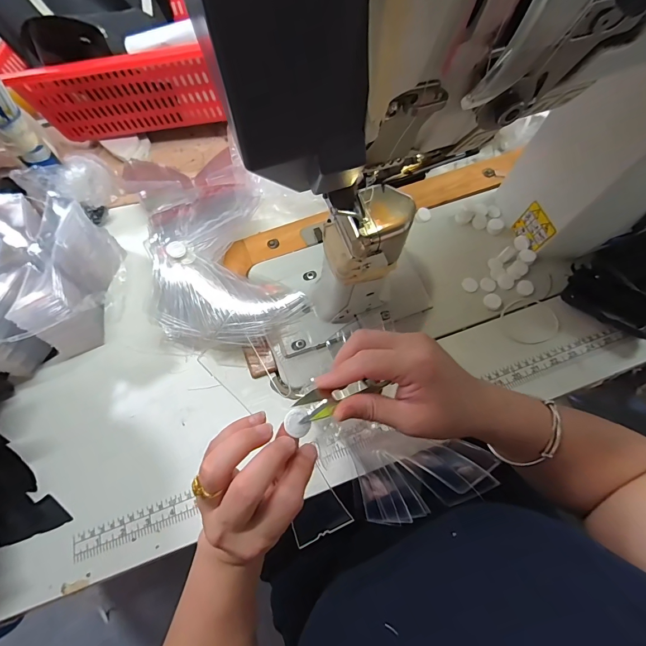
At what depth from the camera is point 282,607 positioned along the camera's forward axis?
48.1cm

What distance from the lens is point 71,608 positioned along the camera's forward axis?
35.54 inches

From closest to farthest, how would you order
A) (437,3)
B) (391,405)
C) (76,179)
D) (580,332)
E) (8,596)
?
(437,3)
(391,405)
(8,596)
(580,332)
(76,179)

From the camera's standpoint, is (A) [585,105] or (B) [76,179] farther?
(B) [76,179]

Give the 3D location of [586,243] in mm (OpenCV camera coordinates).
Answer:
(342, -103, 470)

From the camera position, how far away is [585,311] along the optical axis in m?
0.457

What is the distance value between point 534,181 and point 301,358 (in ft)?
1.224

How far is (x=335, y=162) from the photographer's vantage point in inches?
6.78

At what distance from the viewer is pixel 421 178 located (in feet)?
1.811

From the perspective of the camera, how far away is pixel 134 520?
14.69 inches

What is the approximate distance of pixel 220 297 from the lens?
1.385 ft

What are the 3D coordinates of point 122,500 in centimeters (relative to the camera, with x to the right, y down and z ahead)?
(-21.4, 18.9, 38.2)

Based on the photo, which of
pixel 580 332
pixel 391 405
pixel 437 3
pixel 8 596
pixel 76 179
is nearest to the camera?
pixel 437 3

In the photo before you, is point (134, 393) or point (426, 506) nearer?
point (426, 506)

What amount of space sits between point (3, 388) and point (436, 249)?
567mm

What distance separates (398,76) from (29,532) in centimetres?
50.8

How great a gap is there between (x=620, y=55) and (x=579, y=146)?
90mm

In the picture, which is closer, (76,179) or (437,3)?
(437,3)

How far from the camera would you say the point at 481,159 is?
0.588 metres

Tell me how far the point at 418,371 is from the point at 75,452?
39.9 centimetres

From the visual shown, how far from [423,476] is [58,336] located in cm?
44.8

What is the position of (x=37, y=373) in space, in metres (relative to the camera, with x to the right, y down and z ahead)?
(-0.363, 0.064, 0.454)

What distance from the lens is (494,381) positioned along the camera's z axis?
42.8 cm
